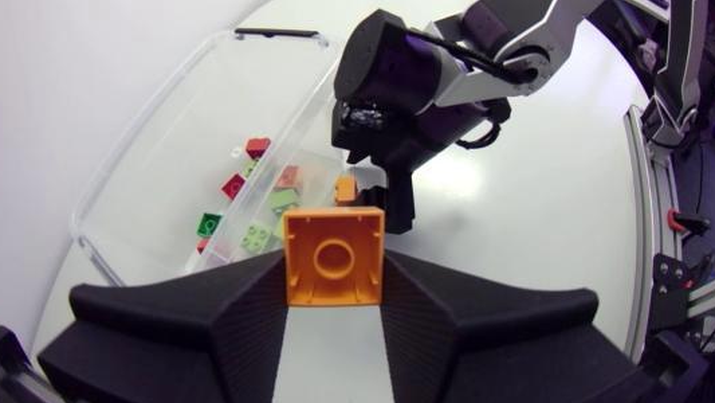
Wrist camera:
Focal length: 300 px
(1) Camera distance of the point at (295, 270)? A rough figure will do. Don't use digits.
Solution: Ninety-eight millimetres.
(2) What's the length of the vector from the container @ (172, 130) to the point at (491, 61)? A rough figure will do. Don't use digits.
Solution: Three hundred fifteen millimetres.
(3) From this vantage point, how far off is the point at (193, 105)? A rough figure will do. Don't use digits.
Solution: Two hundred ninety-eight millimetres.
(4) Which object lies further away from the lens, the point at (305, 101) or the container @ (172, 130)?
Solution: The container @ (172, 130).
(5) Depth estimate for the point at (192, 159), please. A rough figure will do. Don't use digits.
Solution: Three hundred twenty-two millimetres.
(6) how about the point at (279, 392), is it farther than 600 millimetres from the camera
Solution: No.
